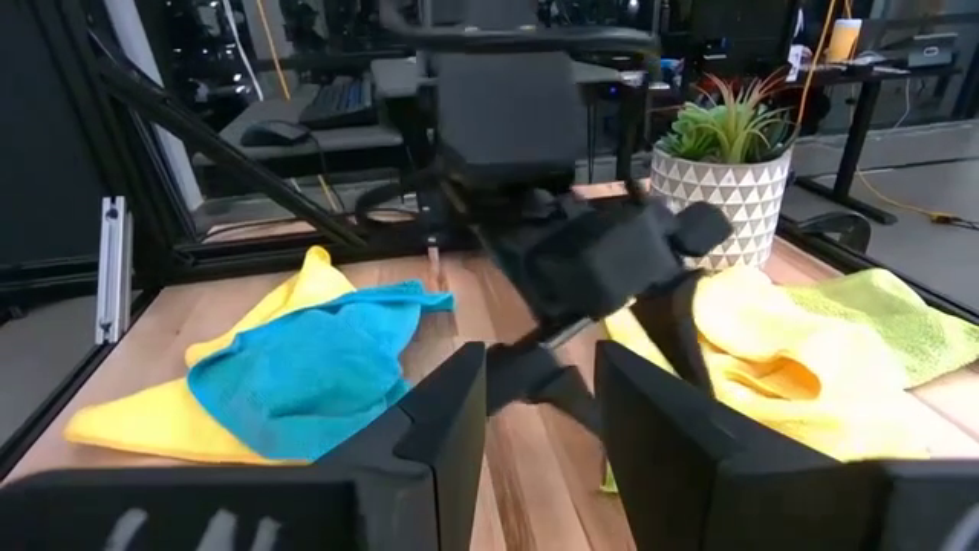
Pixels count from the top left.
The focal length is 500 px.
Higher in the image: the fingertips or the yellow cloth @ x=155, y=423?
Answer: The fingertips.
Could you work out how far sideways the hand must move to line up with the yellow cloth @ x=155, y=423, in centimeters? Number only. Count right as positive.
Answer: -24.9
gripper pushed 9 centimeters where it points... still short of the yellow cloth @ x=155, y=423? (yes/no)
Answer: Yes.
